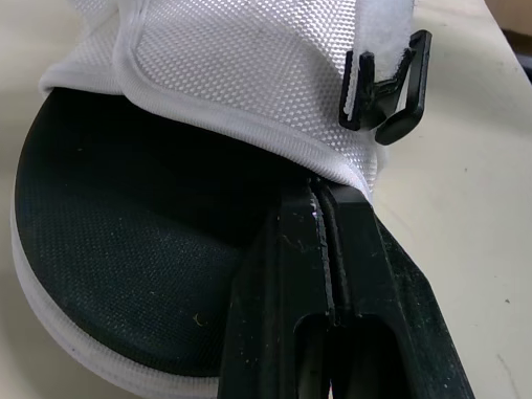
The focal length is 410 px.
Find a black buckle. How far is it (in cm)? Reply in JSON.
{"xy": [377, 97], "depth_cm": 8.3}
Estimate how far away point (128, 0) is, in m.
0.11
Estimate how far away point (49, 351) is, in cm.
8.7
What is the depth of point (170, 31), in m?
0.10
